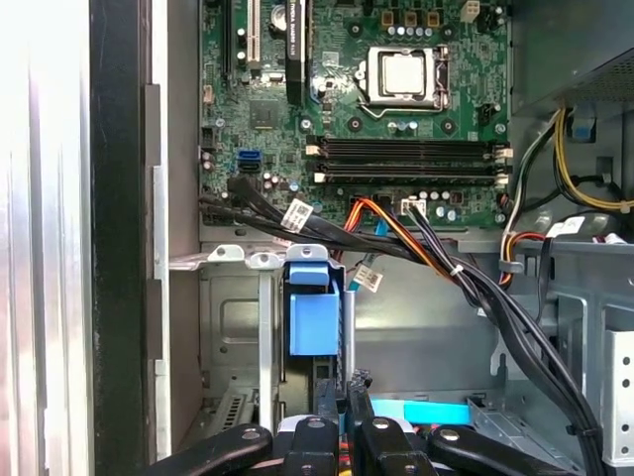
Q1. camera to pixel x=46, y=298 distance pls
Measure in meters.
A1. The depth is 0.313 m.

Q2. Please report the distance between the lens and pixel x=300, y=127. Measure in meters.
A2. 0.306 m from the camera.

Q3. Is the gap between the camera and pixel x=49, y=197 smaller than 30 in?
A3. yep

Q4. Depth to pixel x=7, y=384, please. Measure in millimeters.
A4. Roughly 313 mm.

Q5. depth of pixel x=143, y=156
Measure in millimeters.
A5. Roughly 148 mm from the viewpoint.

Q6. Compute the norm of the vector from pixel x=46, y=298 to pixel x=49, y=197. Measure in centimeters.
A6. roughly 8.2 cm

